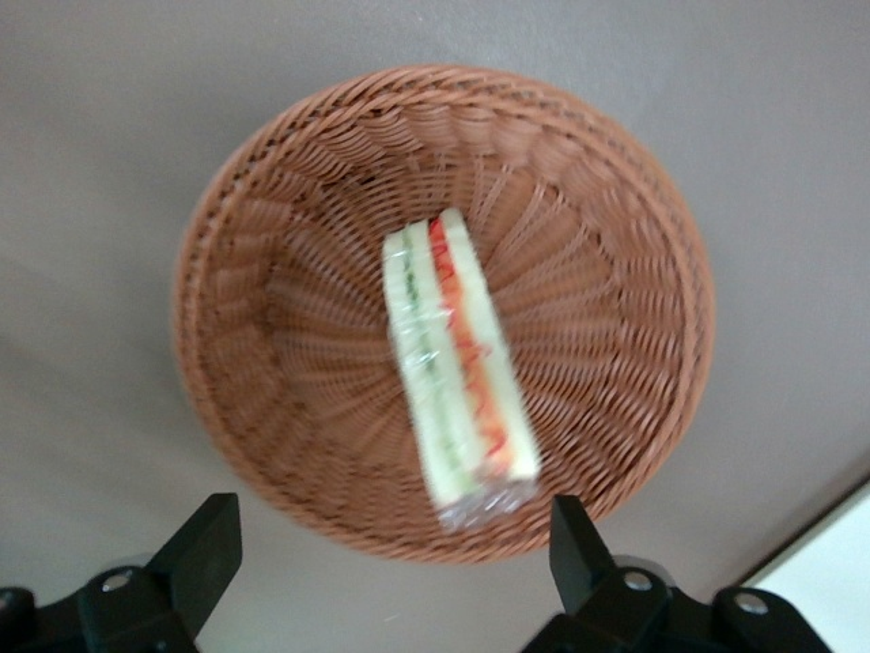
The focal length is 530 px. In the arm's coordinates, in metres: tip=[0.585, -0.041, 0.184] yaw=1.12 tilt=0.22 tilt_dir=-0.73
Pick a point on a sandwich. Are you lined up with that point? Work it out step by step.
Sandwich: pixel (454, 367)
Where the gripper would land: (422, 376)
Gap right in the image ≈ 0.014 m
Gap up in the image ≈ 0.002 m
Image right, in the arm's axes = (cos(yaw), sin(yaw)) = (cos(1.12), sin(1.12)) = (0.436, 0.900)
Image up, in the arm's axes = (-sin(yaw), cos(yaw)) = (-0.900, 0.436)
Move = gap right × image right + gap up × image up = 0.014 × (0.436, 0.900) + 0.002 × (-0.900, 0.436) = (0.004, 0.013) m
Goal = tip + move = (0.585, -0.041) + (0.004, 0.013) = (0.589, -0.028) m
Distance to move = √(0.004² + 0.013²) = 0.014 m
Lined up (within 0.02 m)? 0.014 < 0.02, so yes
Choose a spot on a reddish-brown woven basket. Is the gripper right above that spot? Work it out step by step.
Reddish-brown woven basket: pixel (258, 408)
Where the gripper would land: (422, 376)
Gap right in the image ≈ -0.110 m
Gap up in the image ≈ -0.055 m
Image right, in the arm's axes = (cos(yaw), sin(yaw)) = (cos(1.12), sin(1.12)) = (0.436, 0.900)
Image up, in the arm's axes = (-sin(yaw), cos(yaw)) = (-0.900, 0.436)
Move = gap right × image right + gap up × image up = -0.110 × (0.436, 0.900) + (-0.055) × (-0.900, 0.436) = (0.002, -0.123) m
Goal = tip + move = (0.585, -0.041) + (0.002, -0.123) = (0.587, -0.164) m
Distance to move = √(0.002² + (-0.123)²) = 0.123 m
Lined up (within 0.02 m)? 0.123 ≥ 0.02, so no
